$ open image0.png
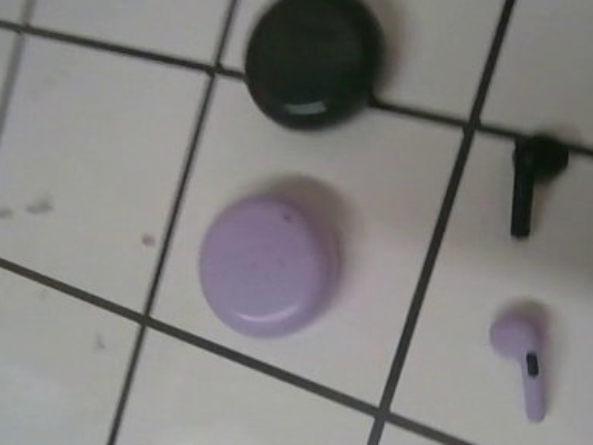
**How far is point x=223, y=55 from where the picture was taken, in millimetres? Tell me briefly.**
Point x=223, y=55 sits 239 mm from the camera.

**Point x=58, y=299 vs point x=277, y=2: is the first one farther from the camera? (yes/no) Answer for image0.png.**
Yes

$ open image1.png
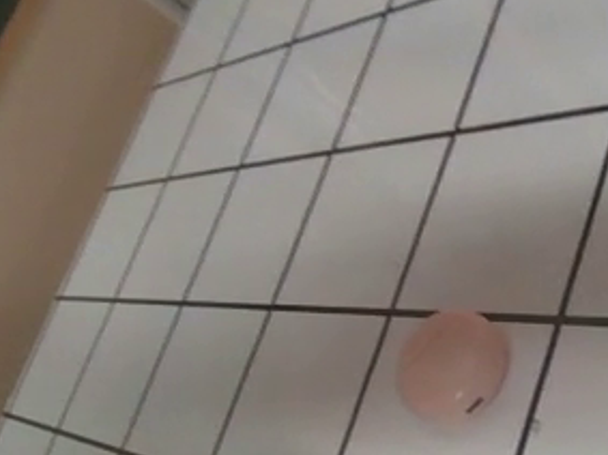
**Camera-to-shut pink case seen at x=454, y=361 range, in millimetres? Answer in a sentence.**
As far as I can tell, the shut pink case seen at x=454, y=361 is 328 mm from the camera.

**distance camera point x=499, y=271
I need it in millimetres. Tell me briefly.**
The camera's distance to point x=499, y=271 comes out to 362 mm.

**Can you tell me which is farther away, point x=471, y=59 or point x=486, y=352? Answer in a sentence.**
Of point x=471, y=59 and point x=486, y=352, the one with the larger depth is point x=471, y=59.

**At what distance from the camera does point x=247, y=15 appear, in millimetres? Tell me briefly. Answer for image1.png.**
The depth of point x=247, y=15 is 710 mm.

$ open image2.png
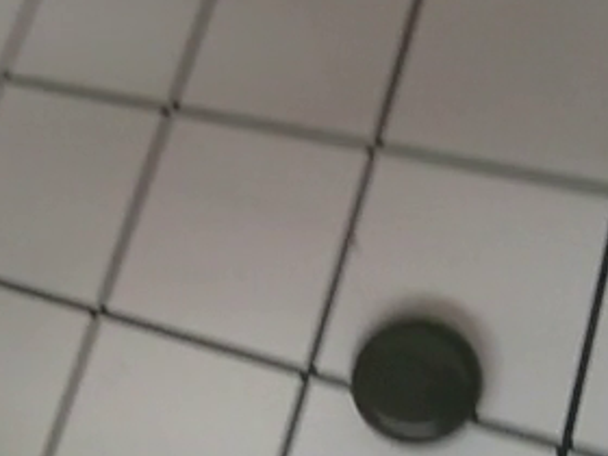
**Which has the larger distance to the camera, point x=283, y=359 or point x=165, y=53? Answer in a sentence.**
Measured from the camera, the farther of point x=283, y=359 and point x=165, y=53 is point x=165, y=53.

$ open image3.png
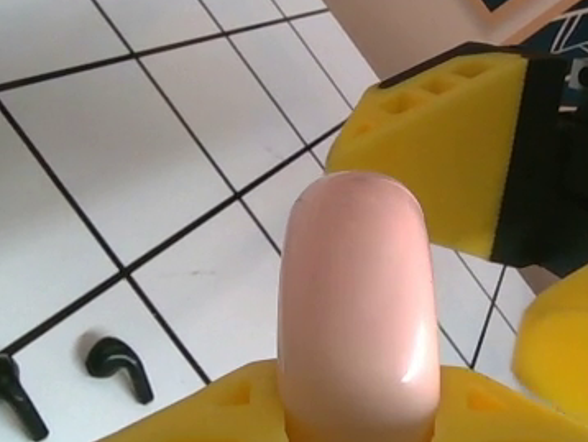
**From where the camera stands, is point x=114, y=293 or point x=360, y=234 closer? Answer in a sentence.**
Of point x=114, y=293 and point x=360, y=234, the shallower in depth is point x=360, y=234.

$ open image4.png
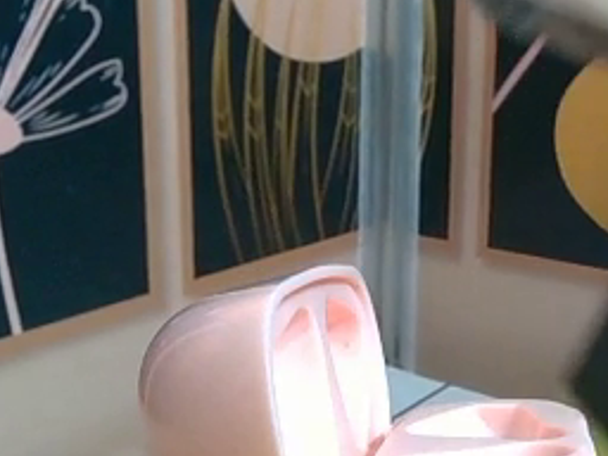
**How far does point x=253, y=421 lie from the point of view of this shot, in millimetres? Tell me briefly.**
The camera's distance to point x=253, y=421 comes out to 74 mm.

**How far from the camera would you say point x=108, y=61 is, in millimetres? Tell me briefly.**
The distance from the camera to point x=108, y=61 is 667 mm.

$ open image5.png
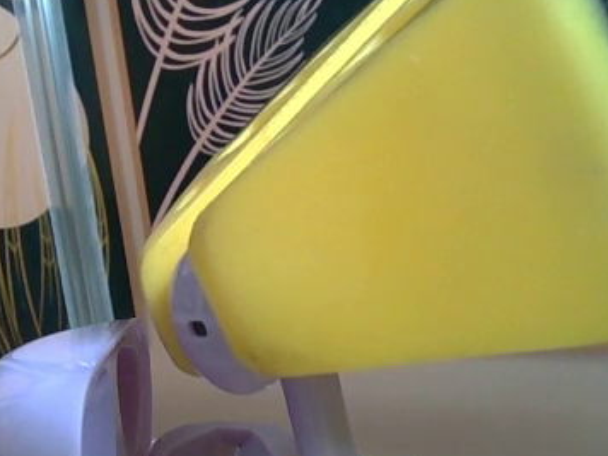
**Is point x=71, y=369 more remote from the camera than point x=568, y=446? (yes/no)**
No

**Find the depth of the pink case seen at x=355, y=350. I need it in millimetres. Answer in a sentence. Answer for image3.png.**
The pink case seen at x=355, y=350 sits 74 mm from the camera.

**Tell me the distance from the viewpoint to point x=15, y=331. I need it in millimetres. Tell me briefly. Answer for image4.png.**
From the lens, point x=15, y=331 is about 646 mm away.

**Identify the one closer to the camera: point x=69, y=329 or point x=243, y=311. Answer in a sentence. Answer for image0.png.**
Between point x=69, y=329 and point x=243, y=311, the lens is nearest to point x=243, y=311.

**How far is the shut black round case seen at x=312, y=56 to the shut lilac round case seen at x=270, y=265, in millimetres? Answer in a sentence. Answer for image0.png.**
As the crow flies, the shut black round case seen at x=312, y=56 to the shut lilac round case seen at x=270, y=265 is 69 mm.

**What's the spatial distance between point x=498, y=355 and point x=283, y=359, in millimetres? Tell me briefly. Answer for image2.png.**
Point x=498, y=355 and point x=283, y=359 are 85 mm apart.

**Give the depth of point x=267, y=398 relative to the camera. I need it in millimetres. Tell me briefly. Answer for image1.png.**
Along the camera's viewing axis, point x=267, y=398 is 445 mm out.

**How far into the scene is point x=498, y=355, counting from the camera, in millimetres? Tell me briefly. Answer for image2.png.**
The distance between the lens and point x=498, y=355 is 332 mm.

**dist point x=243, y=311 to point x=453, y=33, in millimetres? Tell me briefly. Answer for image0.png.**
The Euclidean distance from point x=243, y=311 to point x=453, y=33 measures 116 mm.

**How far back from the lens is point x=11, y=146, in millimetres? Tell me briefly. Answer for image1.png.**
The depth at point x=11, y=146 is 785 mm.

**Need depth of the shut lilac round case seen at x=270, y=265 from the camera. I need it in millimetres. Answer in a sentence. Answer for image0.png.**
From where the picture was taken, the shut lilac round case seen at x=270, y=265 is about 202 mm away.

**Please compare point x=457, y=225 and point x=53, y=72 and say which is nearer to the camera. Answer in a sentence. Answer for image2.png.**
Comparing point x=457, y=225 and point x=53, y=72, the smaller distance from the camera belongs to point x=457, y=225.

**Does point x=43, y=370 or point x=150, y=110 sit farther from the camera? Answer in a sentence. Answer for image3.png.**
Between point x=150, y=110 and point x=43, y=370, the one that lies farther from the camera is point x=150, y=110.

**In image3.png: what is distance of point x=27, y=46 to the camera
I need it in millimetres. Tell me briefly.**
Point x=27, y=46 lies at roughly 322 mm from the camera.

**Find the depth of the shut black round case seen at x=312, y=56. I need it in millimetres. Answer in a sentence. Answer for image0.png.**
In camera coordinates, the shut black round case seen at x=312, y=56 has a depth of 205 mm.

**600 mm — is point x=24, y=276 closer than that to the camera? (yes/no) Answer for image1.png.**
No

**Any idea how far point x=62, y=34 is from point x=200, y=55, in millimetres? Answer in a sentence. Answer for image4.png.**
Measured point to point, point x=62, y=34 and point x=200, y=55 are 119 mm apart.

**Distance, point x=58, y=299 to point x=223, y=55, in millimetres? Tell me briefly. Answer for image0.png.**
The 3D distance between point x=58, y=299 and point x=223, y=55 comes to 120 mm.

